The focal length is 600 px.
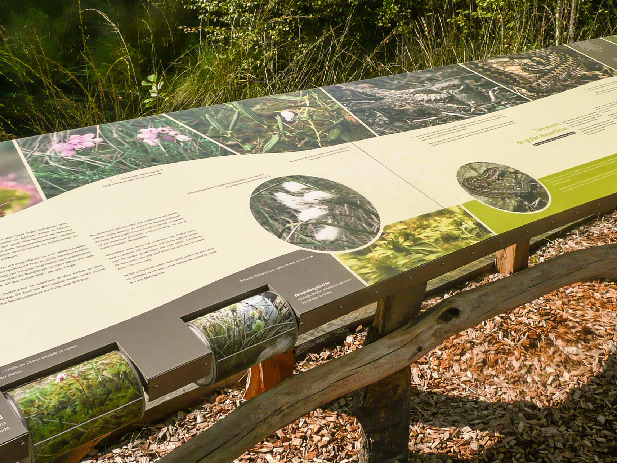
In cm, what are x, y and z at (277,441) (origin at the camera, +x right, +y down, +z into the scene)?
(-12, 80, 229)

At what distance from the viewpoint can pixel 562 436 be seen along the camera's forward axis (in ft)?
7.66

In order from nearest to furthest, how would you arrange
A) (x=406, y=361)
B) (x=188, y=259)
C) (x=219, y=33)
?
(x=188, y=259) < (x=406, y=361) < (x=219, y=33)

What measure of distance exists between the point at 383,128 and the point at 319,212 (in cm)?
61

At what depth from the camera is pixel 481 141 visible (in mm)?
1978

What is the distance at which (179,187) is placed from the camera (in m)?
1.55

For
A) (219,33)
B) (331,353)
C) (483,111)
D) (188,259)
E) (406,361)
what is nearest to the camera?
(188,259)

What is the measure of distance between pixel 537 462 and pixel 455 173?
3.81 ft

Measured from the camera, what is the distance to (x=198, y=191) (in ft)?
5.05

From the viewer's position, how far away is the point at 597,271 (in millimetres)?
2158

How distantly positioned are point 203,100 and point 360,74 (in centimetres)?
194

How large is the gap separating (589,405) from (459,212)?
4.51 feet

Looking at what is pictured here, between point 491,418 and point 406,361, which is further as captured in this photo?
point 491,418

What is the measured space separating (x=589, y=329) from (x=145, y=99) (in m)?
2.98

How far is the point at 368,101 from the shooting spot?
7.21 feet

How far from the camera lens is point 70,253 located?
1.27 m

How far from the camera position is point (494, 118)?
215cm

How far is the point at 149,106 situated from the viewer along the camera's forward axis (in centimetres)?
417

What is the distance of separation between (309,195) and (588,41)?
2.16 m

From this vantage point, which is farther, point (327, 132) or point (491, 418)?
point (491, 418)

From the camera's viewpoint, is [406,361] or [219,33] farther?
[219,33]

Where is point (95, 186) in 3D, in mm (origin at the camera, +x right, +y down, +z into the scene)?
(-544, -114, 1502)

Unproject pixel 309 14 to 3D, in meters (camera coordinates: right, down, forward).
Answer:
(0.01, -2.33, 6.48)
